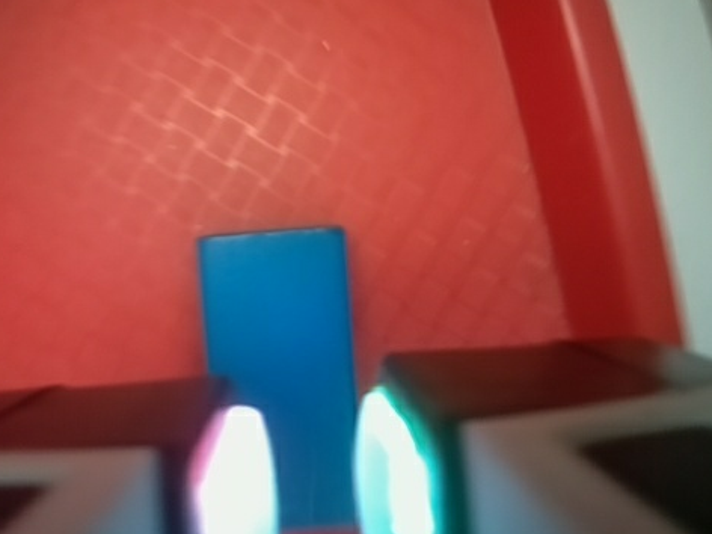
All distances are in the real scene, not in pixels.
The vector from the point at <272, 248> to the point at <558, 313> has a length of 7.6 centimeters.
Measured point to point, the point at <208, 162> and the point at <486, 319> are 8.0 centimeters apart.
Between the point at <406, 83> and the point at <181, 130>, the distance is 5.8 centimeters.
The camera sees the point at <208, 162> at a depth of 12.0 centimeters.
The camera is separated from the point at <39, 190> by 11.6 centimeters.
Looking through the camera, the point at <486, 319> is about 12.9 centimeters away.
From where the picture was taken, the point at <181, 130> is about 11.9 centimeters away.
